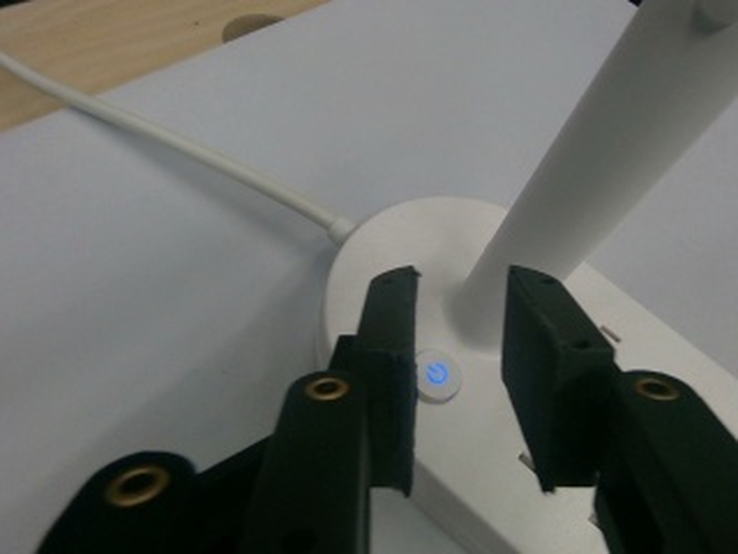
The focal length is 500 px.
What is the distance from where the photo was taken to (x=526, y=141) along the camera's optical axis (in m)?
0.255

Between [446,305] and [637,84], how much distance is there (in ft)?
0.297

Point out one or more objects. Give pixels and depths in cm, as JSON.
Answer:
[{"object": "single round power button", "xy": [439, 377], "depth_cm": 14.3}, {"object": "stem", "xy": [605, 148], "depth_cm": 8.9}]

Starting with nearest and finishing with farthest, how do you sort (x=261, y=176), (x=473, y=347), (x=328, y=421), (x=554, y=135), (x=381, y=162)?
1. (x=328, y=421)
2. (x=473, y=347)
3. (x=261, y=176)
4. (x=381, y=162)
5. (x=554, y=135)

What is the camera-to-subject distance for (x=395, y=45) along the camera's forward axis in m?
0.277

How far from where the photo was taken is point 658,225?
24.0cm

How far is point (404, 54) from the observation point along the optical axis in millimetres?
274

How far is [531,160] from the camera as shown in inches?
9.76

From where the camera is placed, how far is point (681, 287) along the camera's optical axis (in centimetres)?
22.1

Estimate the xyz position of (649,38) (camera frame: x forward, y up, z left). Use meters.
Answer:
(0.074, 0.037, -0.044)

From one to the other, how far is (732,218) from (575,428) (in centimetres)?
25.2

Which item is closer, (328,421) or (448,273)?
(328,421)

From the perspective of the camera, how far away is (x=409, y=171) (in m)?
0.228

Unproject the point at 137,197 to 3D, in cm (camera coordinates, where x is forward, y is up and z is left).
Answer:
(19.6, 3.0, 8.7)

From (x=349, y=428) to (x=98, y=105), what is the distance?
7.93 inches

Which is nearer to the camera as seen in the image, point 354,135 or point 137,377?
point 137,377

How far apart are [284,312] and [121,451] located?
6.4 cm

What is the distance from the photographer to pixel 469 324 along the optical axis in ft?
0.483
